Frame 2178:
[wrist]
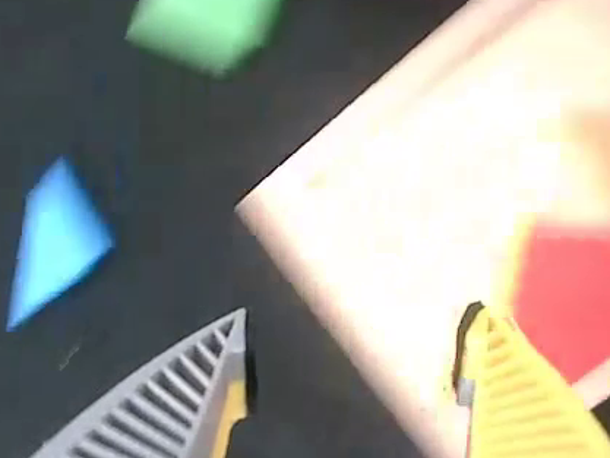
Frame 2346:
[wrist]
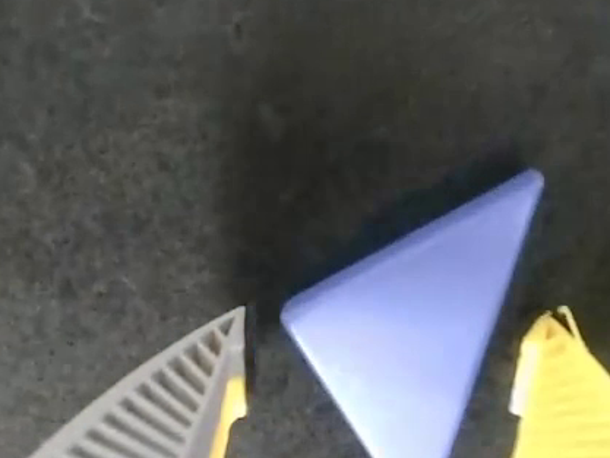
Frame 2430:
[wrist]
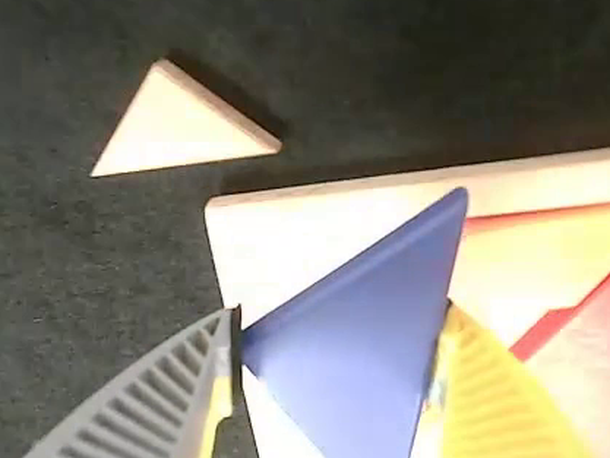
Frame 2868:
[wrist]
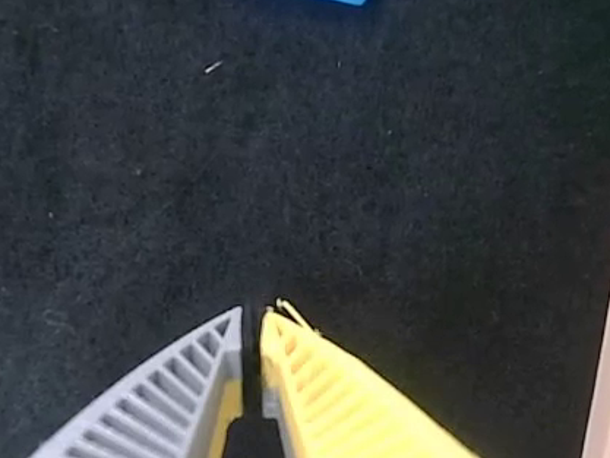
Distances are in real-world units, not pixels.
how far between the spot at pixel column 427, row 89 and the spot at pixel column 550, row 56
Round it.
1 in.

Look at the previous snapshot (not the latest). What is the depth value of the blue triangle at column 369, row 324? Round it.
5 in.

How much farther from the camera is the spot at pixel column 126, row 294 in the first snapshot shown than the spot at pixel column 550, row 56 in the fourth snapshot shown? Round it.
3 in.

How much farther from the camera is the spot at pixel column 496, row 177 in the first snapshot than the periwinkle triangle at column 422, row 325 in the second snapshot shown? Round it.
3 in.

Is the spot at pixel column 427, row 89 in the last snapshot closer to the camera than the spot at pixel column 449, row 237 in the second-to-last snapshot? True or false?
False.

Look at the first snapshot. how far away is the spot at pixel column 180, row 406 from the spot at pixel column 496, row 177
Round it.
5 in.

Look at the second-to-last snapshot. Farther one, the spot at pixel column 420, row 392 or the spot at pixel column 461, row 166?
The spot at pixel column 461, row 166.

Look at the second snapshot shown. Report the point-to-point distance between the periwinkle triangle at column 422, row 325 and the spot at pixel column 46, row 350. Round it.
3 in.

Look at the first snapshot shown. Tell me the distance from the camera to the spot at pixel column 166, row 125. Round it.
8 in.

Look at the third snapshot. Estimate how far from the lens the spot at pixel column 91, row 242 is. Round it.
7 in.

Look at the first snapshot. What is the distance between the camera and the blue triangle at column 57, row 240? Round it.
8 in.

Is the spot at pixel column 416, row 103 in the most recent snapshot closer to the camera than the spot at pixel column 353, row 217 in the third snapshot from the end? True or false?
False.

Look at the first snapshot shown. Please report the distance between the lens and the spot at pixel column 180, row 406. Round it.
4 in.

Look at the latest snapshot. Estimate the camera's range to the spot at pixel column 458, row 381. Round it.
6 in.

